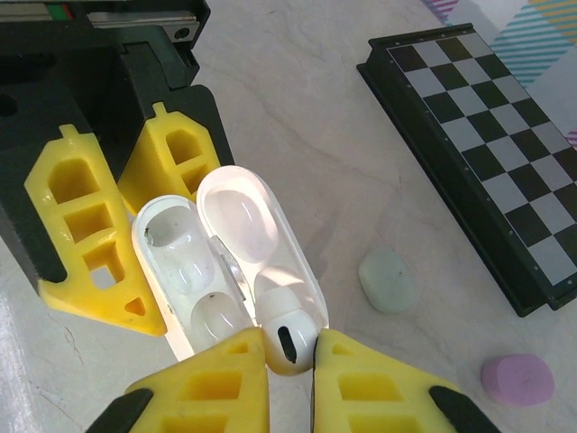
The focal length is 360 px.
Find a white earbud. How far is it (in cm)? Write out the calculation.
Location: (291, 333)
Edge pixels: (278, 286), (299, 372)
Span in the image = √((299 - 278)² + (372 - 286)²) = 89 px
Real span ≈ 2.2 cm
Distance = focal length · real span / span in the image = 360 · 2.2 / 89 = 8.9 cm
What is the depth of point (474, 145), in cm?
39.4
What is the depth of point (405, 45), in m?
0.444
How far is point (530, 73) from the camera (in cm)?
51.0
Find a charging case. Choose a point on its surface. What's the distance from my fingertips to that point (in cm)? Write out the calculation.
Where the fingertips would meet: pixel (289, 351), depth ≈ 9.3 cm
Charging case: pixel (225, 265), depth ≈ 10.6 cm
Forward = object depth - fingertip depth = 10.6 - 9.3 = 1.3 cm
Right of the fingertips ≈ -1.9 cm
Down from the fingertips ≈ -2.1 cm
Total distance = √(forward² + right² + down²) = √(1.3² + (-1.9)² + (-2.1)²) = 3.1 cm
